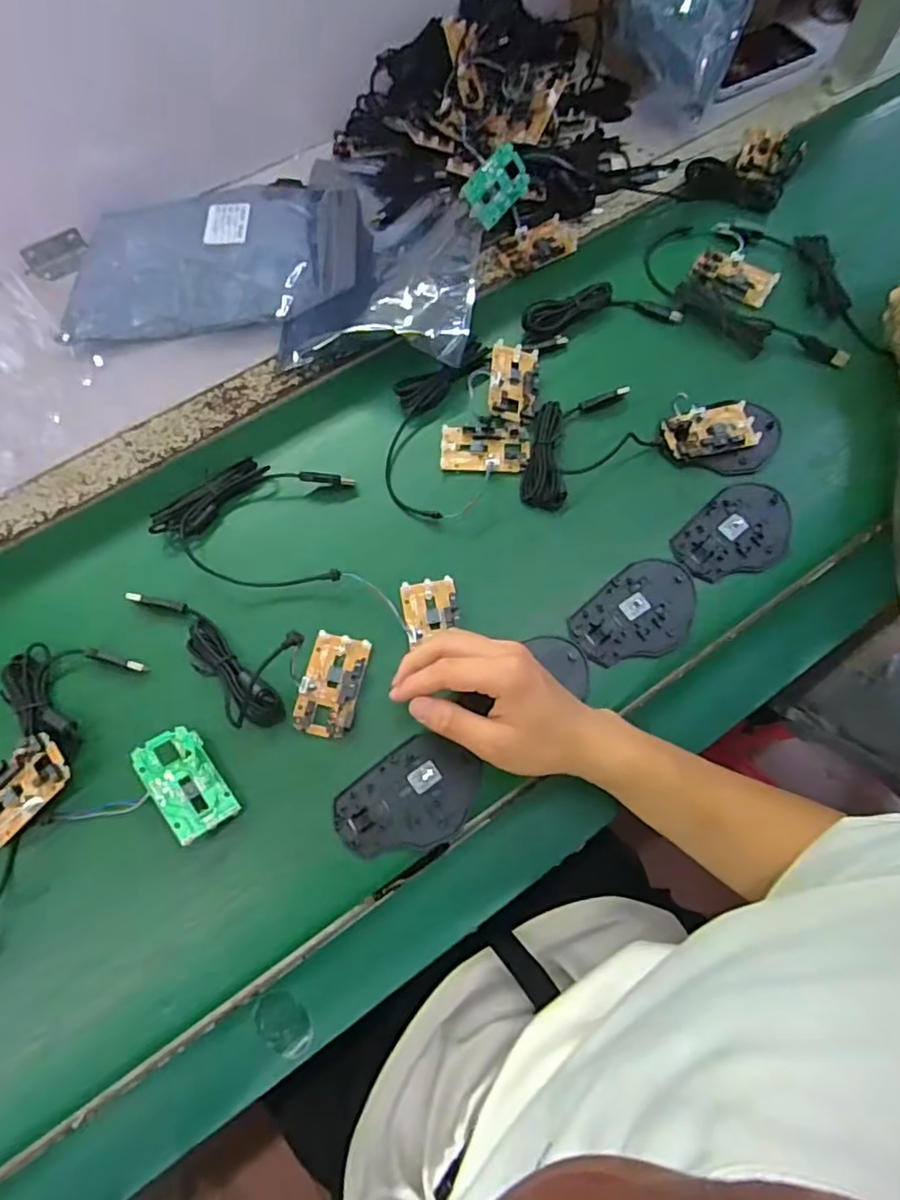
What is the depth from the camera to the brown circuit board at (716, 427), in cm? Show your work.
Opposite edges: (661, 440), (754, 419)
Actual span across the view ≈ 8.5 cm
Span in the image = √((754 − 661)² + (440 − 419)²) = 95 px
Focal length ≈ 620 px
Depth = focal length × actual span / span in the image = 620 × 8.5 / 95 = 55.5 cm
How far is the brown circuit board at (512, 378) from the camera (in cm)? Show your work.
Opposite edges: (517, 345), (511, 423)
Actual span across the view ≈ 7.2 cm
Span in the image = √((517 − 511)² + (423 − 345)²) = 78 px
Depth = focal length × actual span / span in the image = 620 × 7.2 / 78 = 57.2 cm
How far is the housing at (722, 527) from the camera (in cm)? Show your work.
Opposite edges: (669, 541), (790, 541)
Actual span across the view ≈ 10.2 cm
Span in the image = 790 − 669 = 121 px
Depth = focal length × actual span / span in the image = 620 × 10.2 / 121 = 52.3 cm
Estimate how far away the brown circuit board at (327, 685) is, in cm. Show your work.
Opposite edges: (344, 635), (317, 737)
Actual span across the view ≈ 8.1 cm
Span in the image = √((344 − 317)² + (737 − 635)²) = 106 px
Depth = focal length × actual span / span in the image = 620 × 8.1 / 106 = 47.4 cm
